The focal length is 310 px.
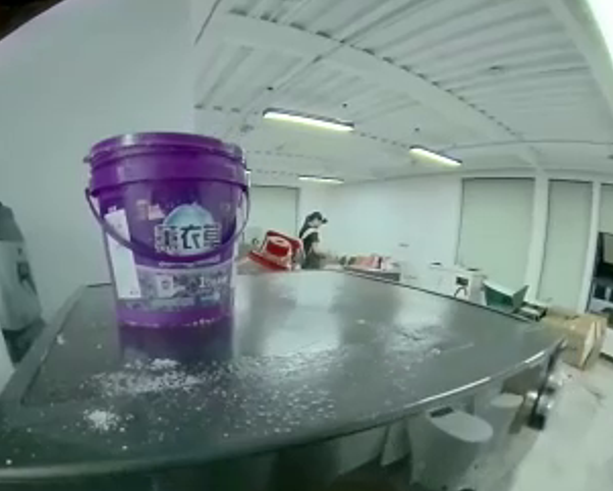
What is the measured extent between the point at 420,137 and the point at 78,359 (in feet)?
18.08

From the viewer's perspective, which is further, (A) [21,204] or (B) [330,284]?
(A) [21,204]

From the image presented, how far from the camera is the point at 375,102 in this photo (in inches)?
162.34

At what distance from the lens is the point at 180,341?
9.29 inches

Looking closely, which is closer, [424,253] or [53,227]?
[53,227]

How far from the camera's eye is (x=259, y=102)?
4.20m

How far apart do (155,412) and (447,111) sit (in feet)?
15.53

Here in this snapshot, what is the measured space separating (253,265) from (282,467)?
70.1 centimetres

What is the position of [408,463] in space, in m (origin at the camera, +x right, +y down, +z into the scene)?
(0.073, 0.129, 0.164)

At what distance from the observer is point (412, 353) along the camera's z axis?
252 mm

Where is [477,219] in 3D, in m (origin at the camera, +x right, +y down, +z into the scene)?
(3.094, -0.594, 5.780)

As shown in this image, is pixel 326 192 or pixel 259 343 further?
pixel 326 192

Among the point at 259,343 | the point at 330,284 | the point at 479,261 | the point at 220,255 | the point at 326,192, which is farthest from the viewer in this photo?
the point at 326,192

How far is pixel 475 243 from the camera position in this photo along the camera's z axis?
18.845 feet

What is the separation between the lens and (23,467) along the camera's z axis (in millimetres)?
66

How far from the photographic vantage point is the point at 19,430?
8.6cm

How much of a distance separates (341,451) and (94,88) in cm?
175.9

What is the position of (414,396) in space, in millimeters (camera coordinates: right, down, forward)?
(70, 86, 175)

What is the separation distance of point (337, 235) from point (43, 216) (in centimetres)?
616.5

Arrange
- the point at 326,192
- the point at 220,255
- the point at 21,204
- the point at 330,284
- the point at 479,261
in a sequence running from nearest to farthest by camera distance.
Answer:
the point at 220,255, the point at 330,284, the point at 21,204, the point at 479,261, the point at 326,192

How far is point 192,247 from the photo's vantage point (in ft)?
0.91

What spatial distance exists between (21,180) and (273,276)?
4.273 feet

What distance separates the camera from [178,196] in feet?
0.87
